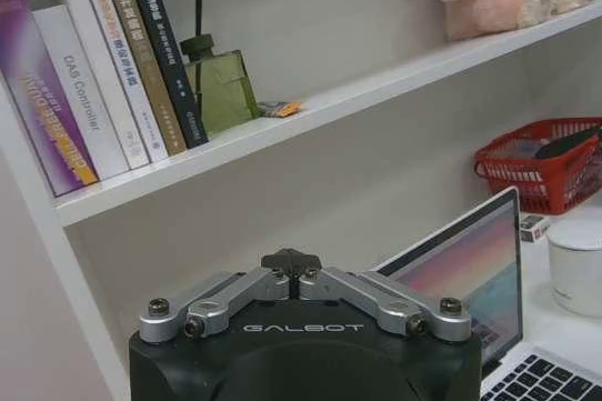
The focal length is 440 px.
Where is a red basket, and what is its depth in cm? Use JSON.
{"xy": [552, 186], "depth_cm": 75.4}
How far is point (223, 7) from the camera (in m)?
0.66
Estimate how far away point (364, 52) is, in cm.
77.4
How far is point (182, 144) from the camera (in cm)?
45.8
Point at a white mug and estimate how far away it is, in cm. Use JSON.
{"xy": [584, 260], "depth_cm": 51.2}
